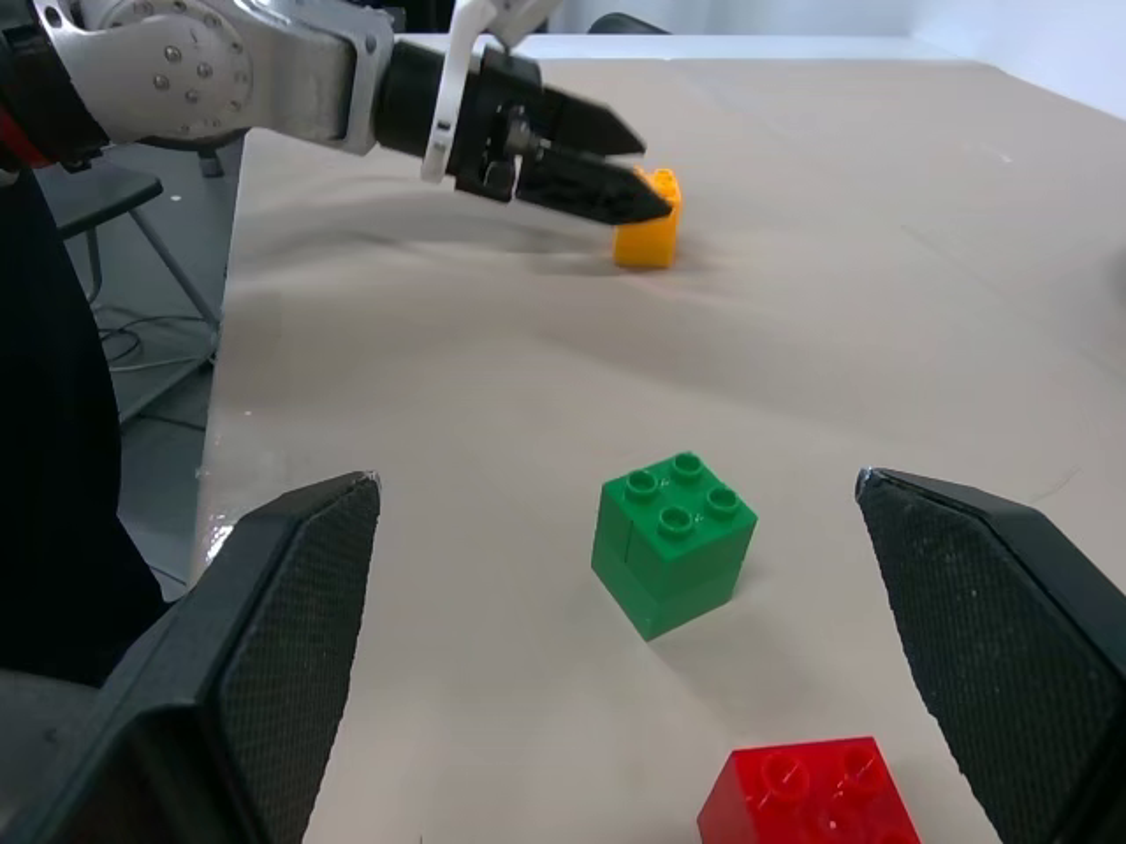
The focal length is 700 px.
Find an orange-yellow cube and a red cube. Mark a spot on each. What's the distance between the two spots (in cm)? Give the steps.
Orange-yellow cube: at (650, 238), depth ≈ 34.3 cm
Red cube: at (811, 795), depth ≈ 12.9 cm
Difference across the image ≈ 16.1 cm
Depth difference = 34.3 - 12.9 = 21.4 cm
Total distance = sqrt(difference across the image^2 + depth difference^2) = sqrt(16.1^2 + 21.4^2) = 26.8 cm
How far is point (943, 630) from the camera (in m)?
0.08
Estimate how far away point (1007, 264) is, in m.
0.38
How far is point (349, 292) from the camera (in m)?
0.32
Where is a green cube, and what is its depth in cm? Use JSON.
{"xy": [674, 544], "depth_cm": 17.5}
